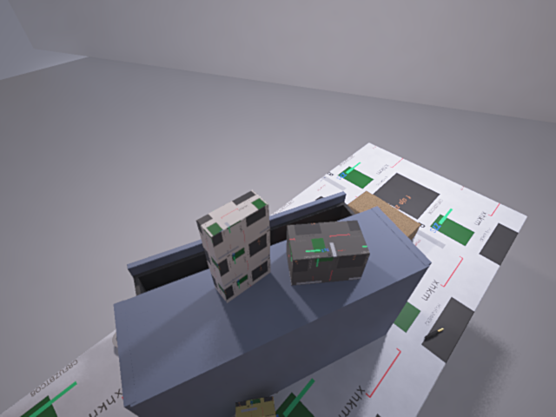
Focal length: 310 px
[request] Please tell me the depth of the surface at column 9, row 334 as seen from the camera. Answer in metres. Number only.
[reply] 1.505
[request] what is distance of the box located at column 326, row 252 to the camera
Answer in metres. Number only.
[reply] 0.475
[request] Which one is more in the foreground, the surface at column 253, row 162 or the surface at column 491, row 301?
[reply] surface at column 491, row 301
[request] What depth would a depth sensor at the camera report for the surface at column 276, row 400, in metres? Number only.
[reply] 0.666
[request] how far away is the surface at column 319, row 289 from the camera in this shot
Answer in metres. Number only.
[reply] 0.514
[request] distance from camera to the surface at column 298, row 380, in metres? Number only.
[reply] 0.687
